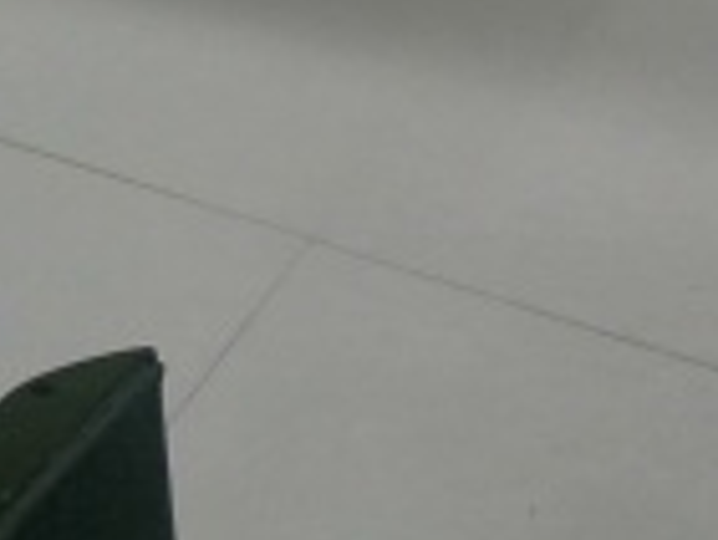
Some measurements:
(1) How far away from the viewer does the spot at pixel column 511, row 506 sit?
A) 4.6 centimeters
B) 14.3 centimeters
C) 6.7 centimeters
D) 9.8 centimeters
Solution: B) 14.3 centimeters
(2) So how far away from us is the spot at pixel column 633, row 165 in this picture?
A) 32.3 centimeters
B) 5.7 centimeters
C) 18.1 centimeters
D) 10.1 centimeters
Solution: C) 18.1 centimeters
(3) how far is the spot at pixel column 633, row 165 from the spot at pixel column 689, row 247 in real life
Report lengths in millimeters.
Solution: 20 millimeters
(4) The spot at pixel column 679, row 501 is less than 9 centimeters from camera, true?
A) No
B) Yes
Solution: A) No
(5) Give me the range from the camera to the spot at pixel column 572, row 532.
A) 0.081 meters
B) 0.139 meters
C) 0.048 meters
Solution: B) 0.139 meters
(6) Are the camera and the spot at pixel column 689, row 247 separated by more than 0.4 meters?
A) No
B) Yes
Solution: A) No
